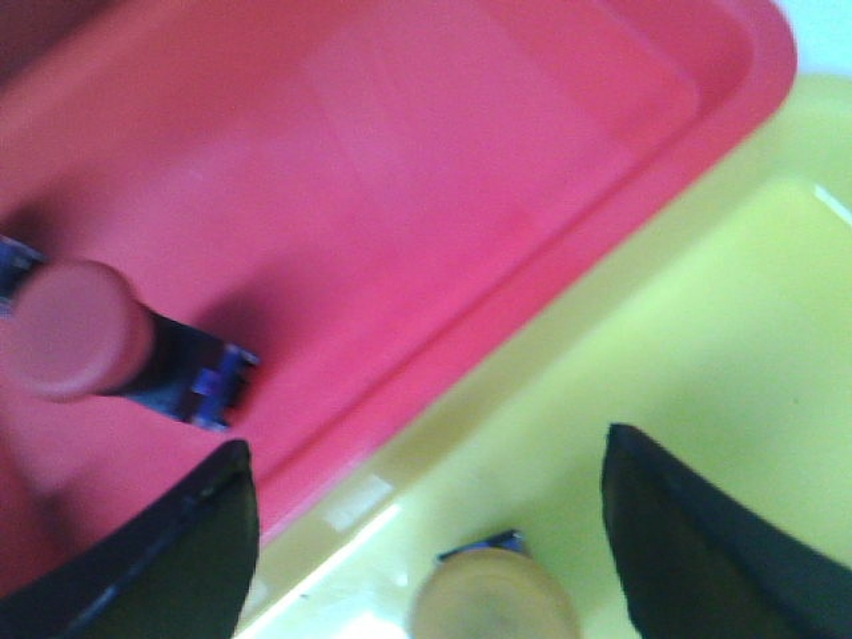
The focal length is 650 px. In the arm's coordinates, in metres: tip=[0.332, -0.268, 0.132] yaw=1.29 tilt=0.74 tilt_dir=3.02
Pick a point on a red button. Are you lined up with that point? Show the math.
Red button: at (73, 332)
Spot straight below the gripper: (487, 519)
Offset right in the image ≈ -0.099 m
Offset up in the image ≈ 0.044 m
Image right, in the arm's axes = (cos(yaw), sin(yaw)) = (cos(1.29), sin(1.29)) = (0.277, 0.961)
Image up, in the arm's axes = (-sin(yaw), cos(yaw)) = (-0.961, 0.277)
Move = offset right × image right + offset up × image up = -0.099 × (0.277, 0.961) + 0.044 × (-0.961, 0.277) = (-0.070, -0.083) m
Goal = tip + move = (0.332, -0.268) + (-0.070, -0.083) = (0.262, -0.351) m
Length of the move = √((-0.070)² + (-0.083)²) = 0.109 m
Lined up (within 0.02 m)? 0.109 ≥ 0.02, so no
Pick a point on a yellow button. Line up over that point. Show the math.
Yellow button: at (493, 601)
Spot straight below the gripper: (487, 519)
Offset right in the image ≈ 0.006 m
Offset up in the image ≈ -0.021 m
Image right, in the arm's axes = (cos(yaw), sin(yaw)) = (cos(1.29), sin(1.29)) = (0.277, 0.961)
Image up, in the arm's axes = (-sin(yaw), cos(yaw)) = (-0.961, 0.277)
Move = offset right × image right + offset up × image up = 0.006 × (0.277, 0.961) + (-0.021) × (-0.961, 0.277) = (0.022, 0.000) m
Goal = tip + move = (0.332, -0.268) + (0.022, 0.000) = (0.354, -0.268) m
Length of the move = √(0.022² + 0.000²) = 0.022 m
Lined up before the move (within 0.02 m)? 0.022 ≥ 0.02, so no
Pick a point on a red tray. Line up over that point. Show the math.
Red tray: at (439, 160)
Spot straight below the gripper: (487, 519)
Offset right in the image ≈ -0.010 m
Offset up in the image ≈ 0.133 m
Image right, in the arm's axes = (cos(yaw), sin(yaw)) = (cos(1.29), sin(1.29)) = (0.277, 0.961)
Image up, in the arm's axes = (-sin(yaw), cos(yaw)) = (-0.961, 0.277)
Move = offset right × image right + offset up × image up = -0.010 × (0.277, 0.961) + 0.133 × (-0.961, 0.277) = (-0.131, 0.027) m
Goal = tip + move = (0.332, -0.268) + (-0.131, 0.027) = (0.201, -0.241) m
Length of the move = √((-0.131)² + 0.027²) = 0.134 m
Lined up before the move (within 0.02 m)? 0.134 ≥ 0.02, so no
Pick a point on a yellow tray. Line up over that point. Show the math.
Yellow tray: at (719, 334)
Spot straight below the gripper: (487, 519)
Offset right in the image ≈ 0.082 m
Offset up in the image ≈ 0.058 m
Image right, in the arm's axes = (cos(yaw), sin(yaw)) = (cos(1.29), sin(1.29)) = (0.277, 0.961)
Image up, in the arm's axes = (-sin(yaw), cos(yaw)) = (-0.961, 0.277)
Move = offset right × image right + offset up × image up = 0.082 × (0.277, 0.961) + 0.058 × (-0.961, 0.277) = (-0.033, 0.095) m
Goal = tip + move = (0.332, -0.268) + (-0.033, 0.095) = (0.299, -0.173) m
Length of the move = √((-0.033)² + 0.095²) = 0.101 m
Lined up before the move (within 0.02 m)? 0.101 ≥ 0.02, so no
